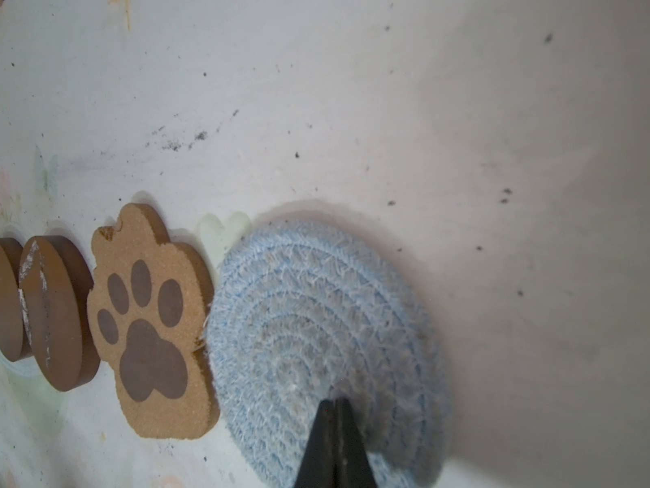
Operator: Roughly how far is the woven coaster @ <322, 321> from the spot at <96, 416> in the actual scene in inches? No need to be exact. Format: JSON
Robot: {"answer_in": 9}
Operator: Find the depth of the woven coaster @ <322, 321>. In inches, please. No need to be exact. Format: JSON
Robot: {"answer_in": 4}
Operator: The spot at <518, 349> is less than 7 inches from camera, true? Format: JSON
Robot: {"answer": true}
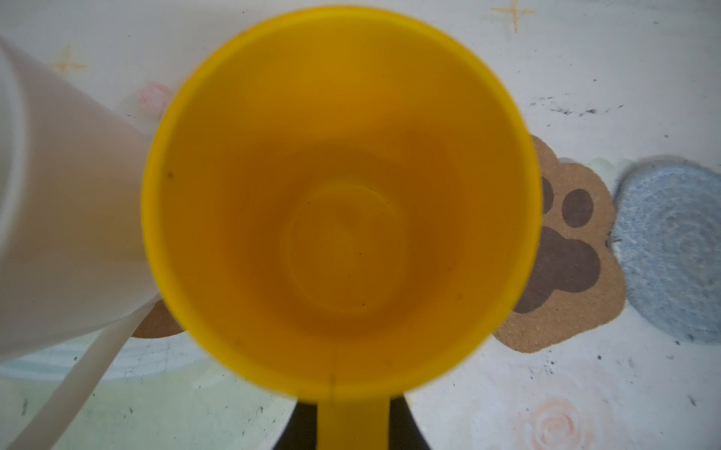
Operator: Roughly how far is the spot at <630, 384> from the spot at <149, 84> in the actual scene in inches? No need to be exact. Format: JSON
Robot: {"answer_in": 14}
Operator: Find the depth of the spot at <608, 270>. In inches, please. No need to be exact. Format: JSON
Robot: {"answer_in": 6}
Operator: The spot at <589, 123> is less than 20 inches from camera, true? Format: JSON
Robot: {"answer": true}
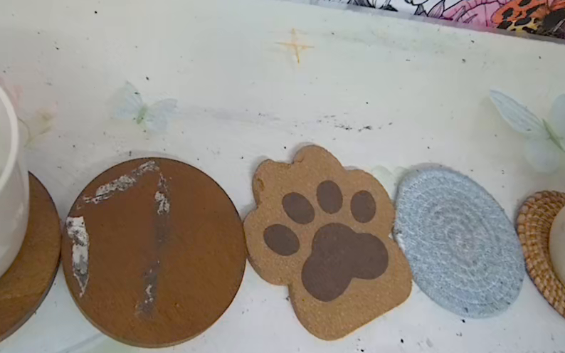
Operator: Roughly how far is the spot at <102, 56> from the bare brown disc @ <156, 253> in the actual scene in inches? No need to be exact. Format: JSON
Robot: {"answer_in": 6}
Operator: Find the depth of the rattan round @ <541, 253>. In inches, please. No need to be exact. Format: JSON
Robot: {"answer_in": 15}
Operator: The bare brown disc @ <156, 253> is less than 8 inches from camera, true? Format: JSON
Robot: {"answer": false}
